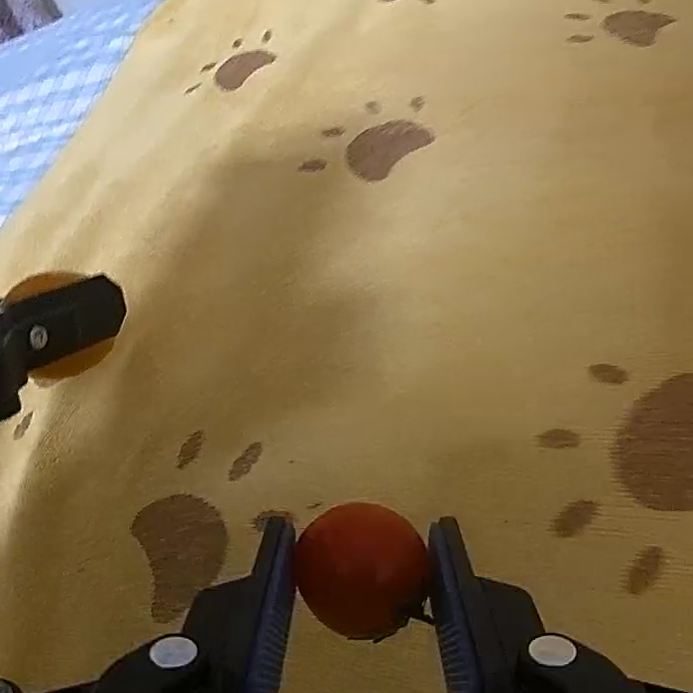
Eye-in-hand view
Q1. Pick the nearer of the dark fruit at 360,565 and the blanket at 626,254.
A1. the dark fruit

